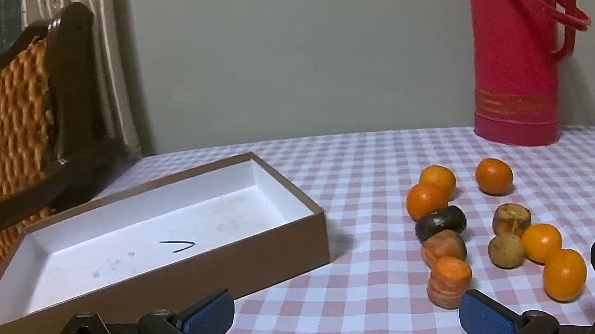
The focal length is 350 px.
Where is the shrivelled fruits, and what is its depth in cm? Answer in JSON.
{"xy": [448, 282], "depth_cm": 20.9}
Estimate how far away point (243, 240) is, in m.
0.229
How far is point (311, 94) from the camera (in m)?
0.635
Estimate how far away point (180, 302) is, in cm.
21.9
